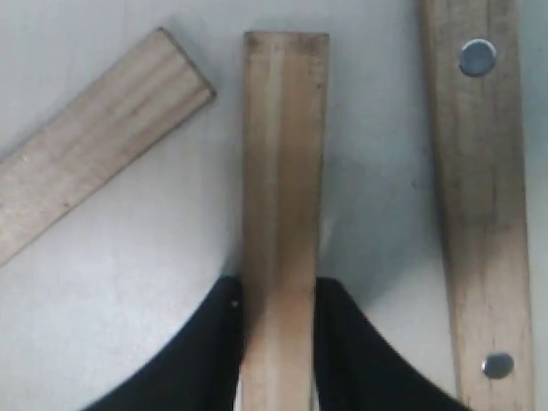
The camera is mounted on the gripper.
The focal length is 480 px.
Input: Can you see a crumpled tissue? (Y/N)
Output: N
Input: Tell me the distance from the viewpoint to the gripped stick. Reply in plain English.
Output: Its depth is about 98 mm.
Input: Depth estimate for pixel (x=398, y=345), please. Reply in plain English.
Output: Depth: 123 mm.
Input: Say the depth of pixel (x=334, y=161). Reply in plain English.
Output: 107 mm or so.
